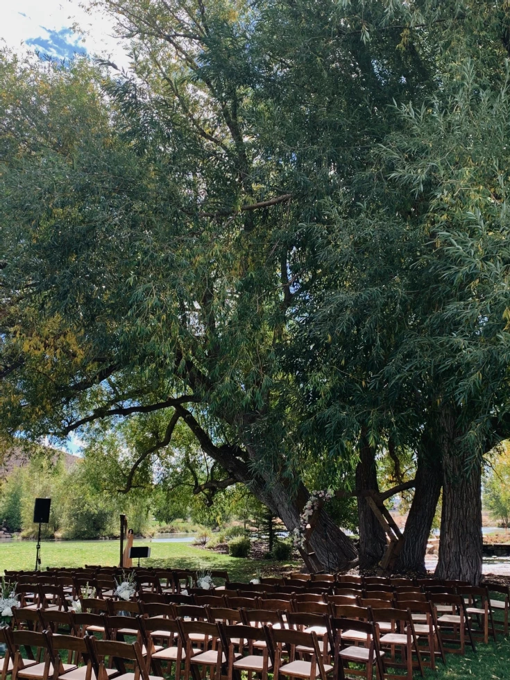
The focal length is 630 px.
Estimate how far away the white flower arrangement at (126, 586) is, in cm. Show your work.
Opposite edges: (133, 574), (118, 599)
Real size ≈ 34.1 cm
Apparent size = sqrt((133 - 118)^2 + (599 - 574)^2) = 29 px
Distance from the camera = focal length * real size / apparent size = 630 * 34.1 / 29 = 740.8 cm
